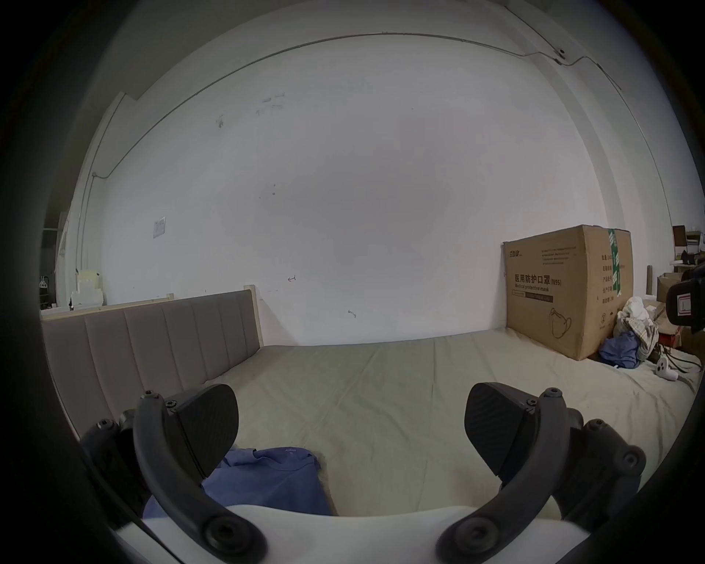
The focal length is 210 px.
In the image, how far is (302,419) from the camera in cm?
47.9

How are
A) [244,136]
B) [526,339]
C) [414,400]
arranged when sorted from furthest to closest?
1. [244,136]
2. [526,339]
3. [414,400]

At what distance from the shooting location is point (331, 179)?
1.128 metres

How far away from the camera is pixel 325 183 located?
1.134m

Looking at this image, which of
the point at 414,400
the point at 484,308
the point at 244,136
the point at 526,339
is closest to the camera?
the point at 414,400

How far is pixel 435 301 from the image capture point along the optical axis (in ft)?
3.574

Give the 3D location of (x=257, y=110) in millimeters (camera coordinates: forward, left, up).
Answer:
(1172, 767, 1383)

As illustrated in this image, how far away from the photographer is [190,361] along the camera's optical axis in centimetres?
62.4

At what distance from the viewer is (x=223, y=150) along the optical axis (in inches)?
47.92

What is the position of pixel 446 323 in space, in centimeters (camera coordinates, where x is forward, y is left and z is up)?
(108.5, -52.6, -23.0)

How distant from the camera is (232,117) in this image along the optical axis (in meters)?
1.203

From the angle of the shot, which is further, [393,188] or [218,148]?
[218,148]

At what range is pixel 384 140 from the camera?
1.075 meters

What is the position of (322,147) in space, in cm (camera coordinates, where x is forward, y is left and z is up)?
(112.4, 18.9, 84.8)

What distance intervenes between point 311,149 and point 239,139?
666 millimetres

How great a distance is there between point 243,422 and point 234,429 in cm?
55.8

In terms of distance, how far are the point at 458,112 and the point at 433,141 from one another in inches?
14.74

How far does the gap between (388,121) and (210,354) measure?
1632mm

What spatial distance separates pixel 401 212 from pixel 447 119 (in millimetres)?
788

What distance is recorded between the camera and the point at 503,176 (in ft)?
3.229

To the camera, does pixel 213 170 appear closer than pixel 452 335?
No

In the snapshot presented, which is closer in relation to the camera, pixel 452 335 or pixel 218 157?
pixel 452 335

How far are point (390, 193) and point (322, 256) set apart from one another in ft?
1.739
